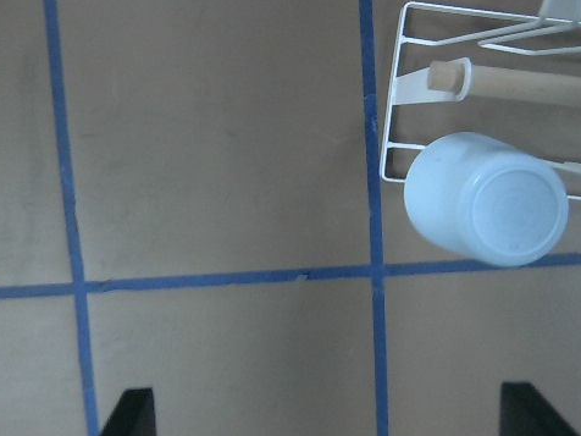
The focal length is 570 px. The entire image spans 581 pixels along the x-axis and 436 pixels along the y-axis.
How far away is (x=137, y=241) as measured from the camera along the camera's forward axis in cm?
45.0

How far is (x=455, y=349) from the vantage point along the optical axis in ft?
1.52

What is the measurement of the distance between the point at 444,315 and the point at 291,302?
123 mm

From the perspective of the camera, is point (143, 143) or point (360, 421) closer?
point (143, 143)

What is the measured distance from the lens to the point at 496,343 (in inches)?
18.22

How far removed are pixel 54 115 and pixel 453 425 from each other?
0.40 m

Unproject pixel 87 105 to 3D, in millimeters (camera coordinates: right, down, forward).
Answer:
(-157, -87, 433)

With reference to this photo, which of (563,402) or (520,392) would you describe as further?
(563,402)

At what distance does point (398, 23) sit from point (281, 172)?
0.14 m

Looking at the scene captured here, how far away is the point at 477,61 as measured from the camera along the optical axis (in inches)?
16.83

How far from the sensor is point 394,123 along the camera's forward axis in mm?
433

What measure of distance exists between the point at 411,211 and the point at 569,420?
253 mm

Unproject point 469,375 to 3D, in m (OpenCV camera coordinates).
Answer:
(0.144, 0.127, 0.467)

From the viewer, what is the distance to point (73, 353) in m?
0.46

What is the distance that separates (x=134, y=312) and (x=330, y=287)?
15.8 cm

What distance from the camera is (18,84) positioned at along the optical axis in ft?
1.41

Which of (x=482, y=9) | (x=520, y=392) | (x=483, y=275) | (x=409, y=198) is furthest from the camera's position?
(x=483, y=275)

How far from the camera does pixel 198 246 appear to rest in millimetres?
450

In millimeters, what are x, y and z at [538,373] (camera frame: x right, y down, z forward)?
(200, 125, 467)

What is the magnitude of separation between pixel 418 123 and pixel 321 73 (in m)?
0.08

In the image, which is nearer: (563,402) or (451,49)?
(451,49)

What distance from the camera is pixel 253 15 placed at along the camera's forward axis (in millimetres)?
422

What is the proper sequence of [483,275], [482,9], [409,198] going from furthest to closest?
1. [483,275]
2. [482,9]
3. [409,198]
